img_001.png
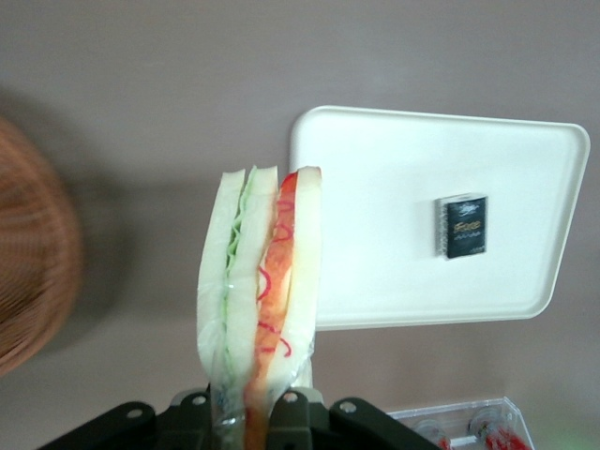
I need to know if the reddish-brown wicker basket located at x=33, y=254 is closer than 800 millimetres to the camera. yes
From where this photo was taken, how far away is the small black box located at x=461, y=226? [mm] 442
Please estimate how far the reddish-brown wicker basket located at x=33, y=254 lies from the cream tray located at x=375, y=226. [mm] 373
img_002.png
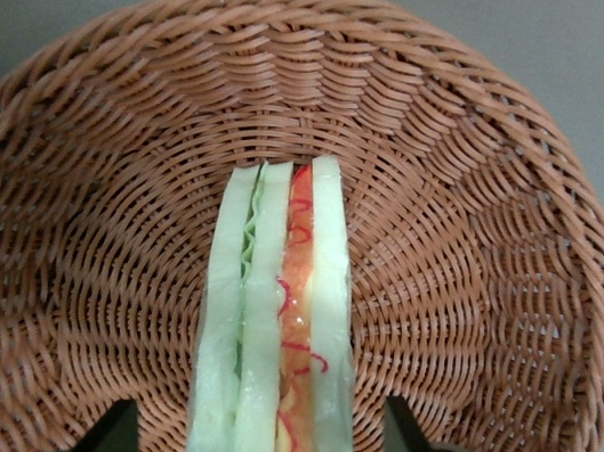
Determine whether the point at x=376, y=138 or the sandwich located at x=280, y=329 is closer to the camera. sandwich located at x=280, y=329
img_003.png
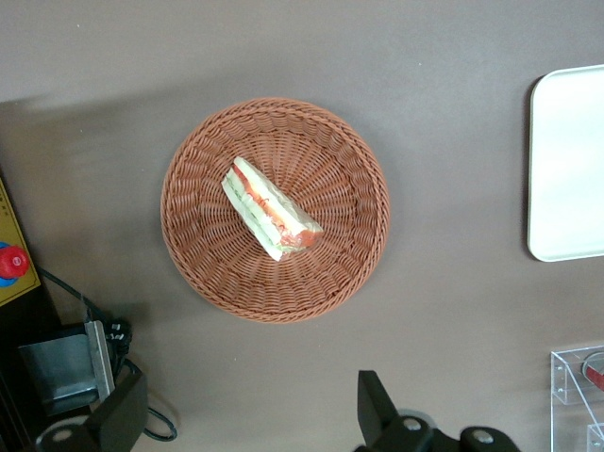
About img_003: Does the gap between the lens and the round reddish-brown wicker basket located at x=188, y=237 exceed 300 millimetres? yes
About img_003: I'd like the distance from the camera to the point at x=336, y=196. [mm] 503
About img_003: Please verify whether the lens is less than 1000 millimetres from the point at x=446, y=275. yes
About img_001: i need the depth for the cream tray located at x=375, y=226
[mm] 443
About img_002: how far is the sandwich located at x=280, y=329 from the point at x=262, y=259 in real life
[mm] 27
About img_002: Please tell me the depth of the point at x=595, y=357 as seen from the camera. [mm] 175
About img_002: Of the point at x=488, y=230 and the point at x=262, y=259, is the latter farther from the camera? no
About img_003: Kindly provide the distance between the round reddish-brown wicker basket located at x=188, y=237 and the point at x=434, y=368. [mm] 428
